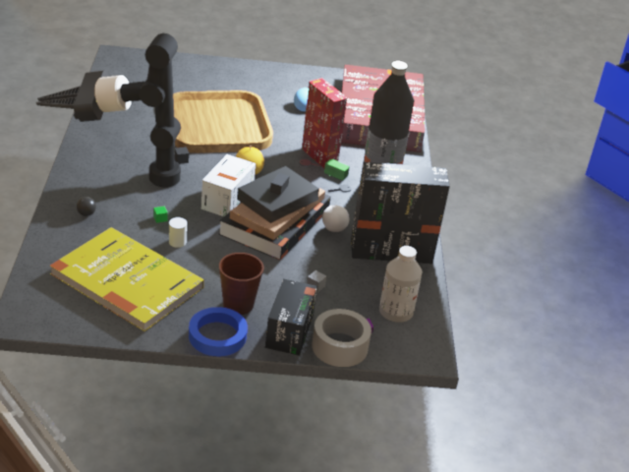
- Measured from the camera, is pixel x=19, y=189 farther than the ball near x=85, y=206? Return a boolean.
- True
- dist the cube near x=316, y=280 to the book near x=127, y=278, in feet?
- A string stretched from the cube near x=316, y=280 to the book near x=127, y=278 would measure 1.2 feet.
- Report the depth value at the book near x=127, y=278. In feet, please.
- Seen from the camera, the book near x=127, y=278 lies at a depth of 6.6 feet.
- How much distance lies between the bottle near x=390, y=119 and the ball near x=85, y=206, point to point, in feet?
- Measured in 3D, the distance from the bottle near x=390, y=119 to the ball near x=85, y=206 is 2.1 feet.
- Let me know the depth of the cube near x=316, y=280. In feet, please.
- The camera is separated from the cube near x=316, y=280 by 6.7 feet.
